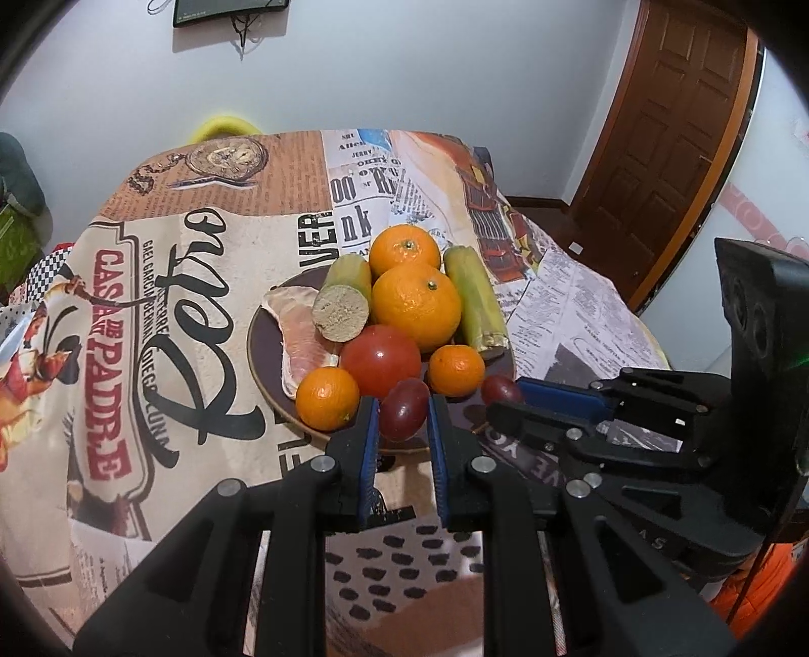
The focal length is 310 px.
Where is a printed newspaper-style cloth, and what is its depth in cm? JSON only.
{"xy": [147, 379], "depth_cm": 16.2}
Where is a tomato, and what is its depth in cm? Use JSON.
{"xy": [403, 411], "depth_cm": 11.4}
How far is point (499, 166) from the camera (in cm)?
150.7
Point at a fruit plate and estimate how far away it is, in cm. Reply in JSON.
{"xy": [265, 347], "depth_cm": 18.5}
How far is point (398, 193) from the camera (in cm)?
37.3
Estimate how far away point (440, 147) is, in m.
0.460
